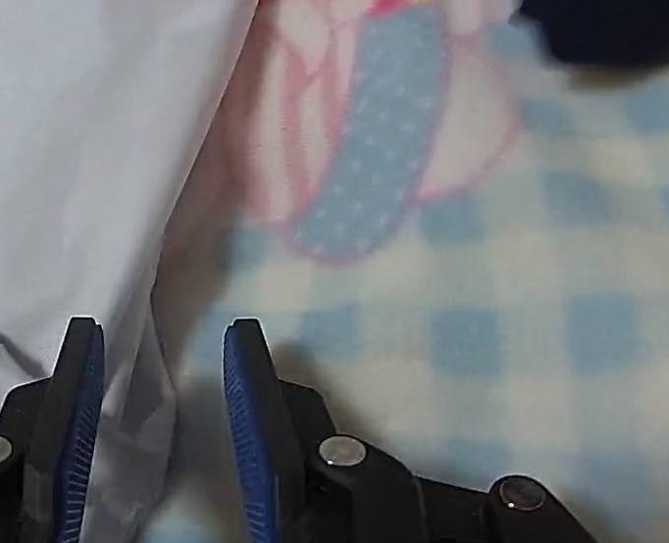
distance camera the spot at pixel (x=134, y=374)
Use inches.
It's 5.4 in away.
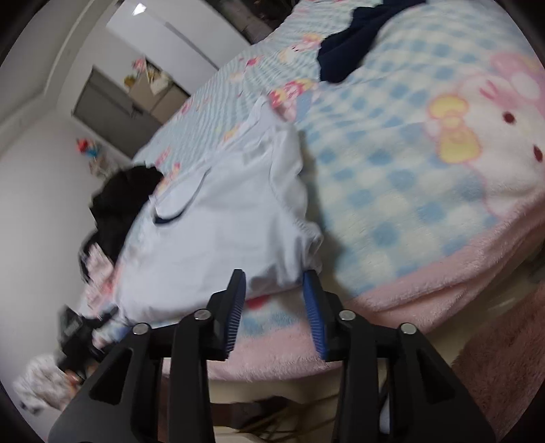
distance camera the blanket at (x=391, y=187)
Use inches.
It's 4.5 in away.
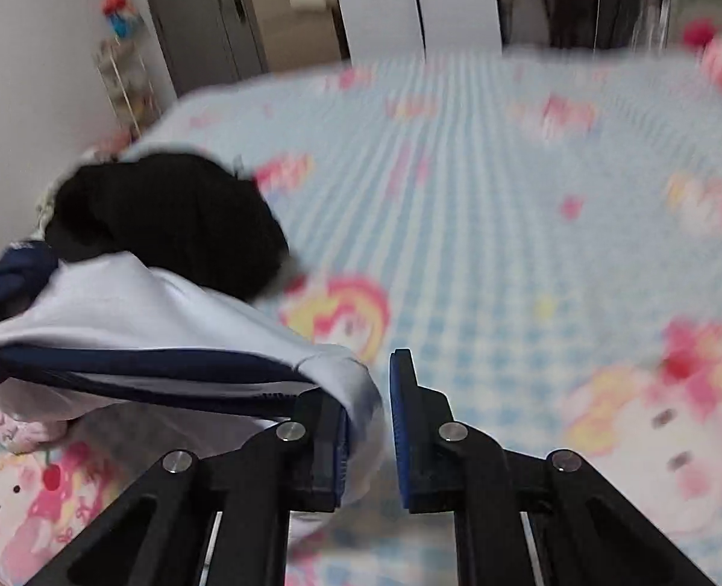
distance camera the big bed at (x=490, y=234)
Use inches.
It's 15.2 in away.
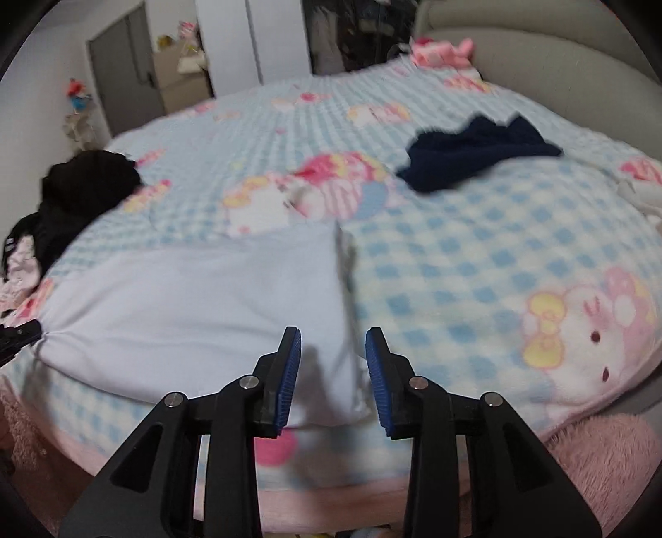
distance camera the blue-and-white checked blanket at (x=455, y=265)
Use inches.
It's 6.9 in away.
